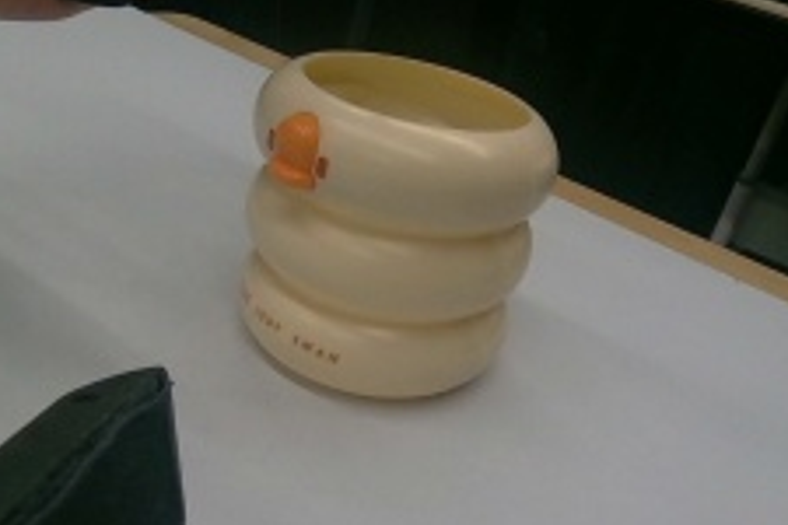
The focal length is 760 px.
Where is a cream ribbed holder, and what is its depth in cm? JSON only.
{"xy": [401, 187], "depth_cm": 22.2}
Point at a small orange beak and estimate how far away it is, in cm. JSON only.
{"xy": [299, 166], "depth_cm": 22.4}
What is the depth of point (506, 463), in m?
0.26
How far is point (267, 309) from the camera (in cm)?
26.1
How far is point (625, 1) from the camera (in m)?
1.53
